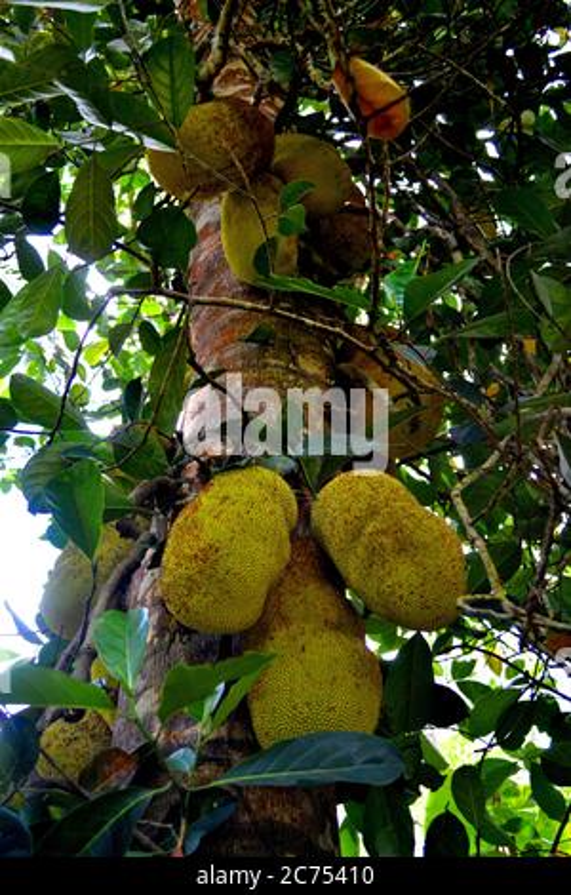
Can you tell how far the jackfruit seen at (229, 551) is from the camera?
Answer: The jackfruit seen at (229, 551) sits about 2.73 m away.
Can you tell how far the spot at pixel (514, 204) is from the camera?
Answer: The spot at pixel (514, 204) sits about 3.23 m away.
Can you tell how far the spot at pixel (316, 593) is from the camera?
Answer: The spot at pixel (316, 593) sits about 2.88 m away.
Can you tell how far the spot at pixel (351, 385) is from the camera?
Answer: The spot at pixel (351, 385) sits about 3.41 m away.
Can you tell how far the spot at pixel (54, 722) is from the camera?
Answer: The spot at pixel (54, 722) sits about 2.90 m away.
